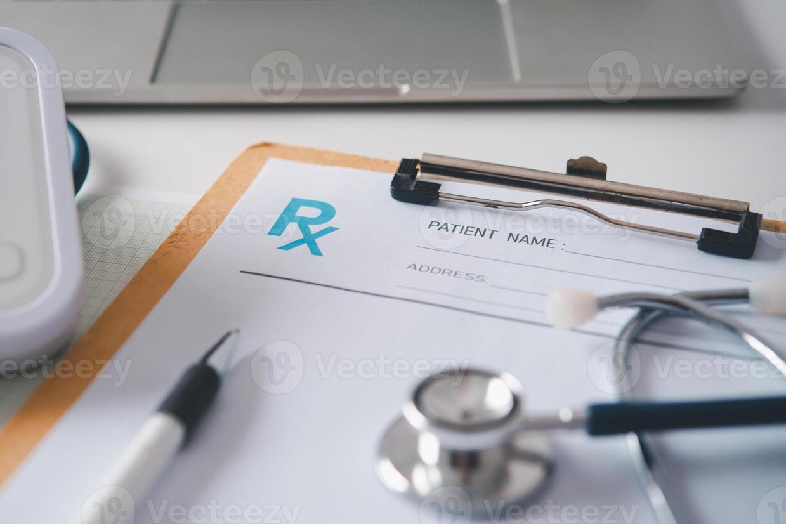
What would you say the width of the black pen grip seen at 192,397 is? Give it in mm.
10 mm
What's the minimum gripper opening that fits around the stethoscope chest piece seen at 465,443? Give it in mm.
40 mm
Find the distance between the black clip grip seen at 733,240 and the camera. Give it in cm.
32 cm
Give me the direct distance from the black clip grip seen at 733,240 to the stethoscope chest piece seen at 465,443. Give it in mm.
124 mm
